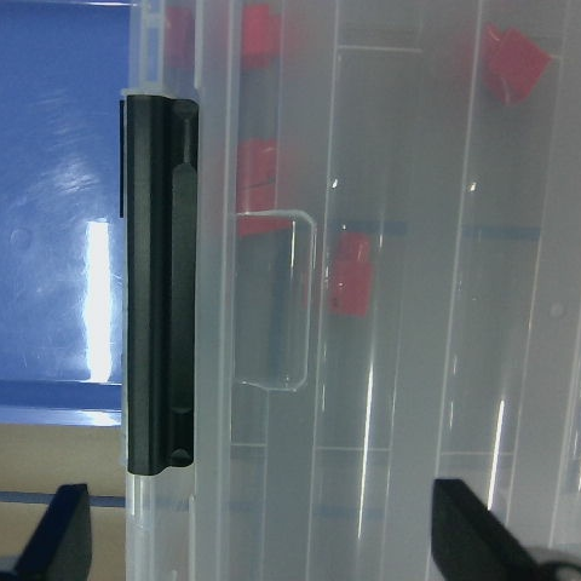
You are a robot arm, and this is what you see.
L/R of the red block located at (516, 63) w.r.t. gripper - right
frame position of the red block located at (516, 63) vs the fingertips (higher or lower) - higher
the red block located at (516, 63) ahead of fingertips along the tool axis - 24.6 centimetres
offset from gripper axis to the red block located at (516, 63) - right 19.2 centimetres / up 18.8 centimetres
